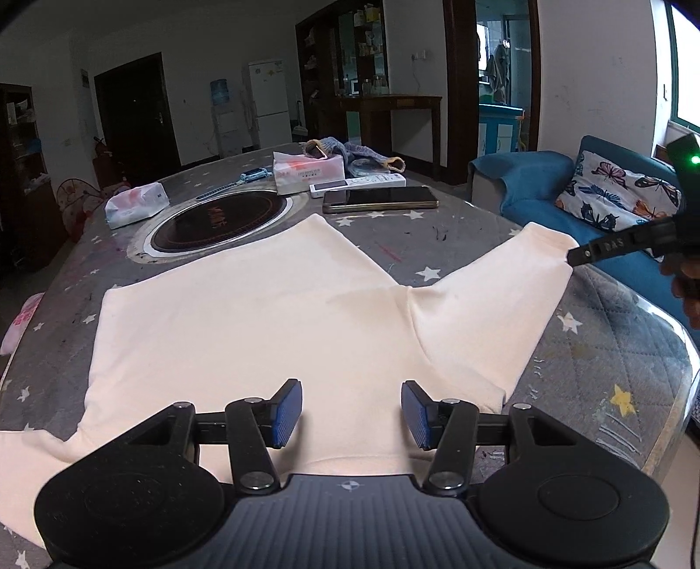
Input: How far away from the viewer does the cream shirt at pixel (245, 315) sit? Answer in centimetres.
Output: ~26.5 centimeters
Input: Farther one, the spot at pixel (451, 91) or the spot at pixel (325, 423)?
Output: The spot at pixel (451, 91)
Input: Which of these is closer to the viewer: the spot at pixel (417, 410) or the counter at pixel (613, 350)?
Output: The spot at pixel (417, 410)
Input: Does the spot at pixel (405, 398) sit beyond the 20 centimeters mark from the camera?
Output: No
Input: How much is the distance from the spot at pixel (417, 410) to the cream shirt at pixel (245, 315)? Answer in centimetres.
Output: ~19.1 centimeters
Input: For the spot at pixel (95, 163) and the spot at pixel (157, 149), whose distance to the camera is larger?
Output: The spot at pixel (157, 149)
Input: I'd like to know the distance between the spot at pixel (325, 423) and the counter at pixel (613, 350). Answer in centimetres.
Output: ~23.3 centimeters
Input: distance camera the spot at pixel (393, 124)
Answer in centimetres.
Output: ~288.5 centimeters
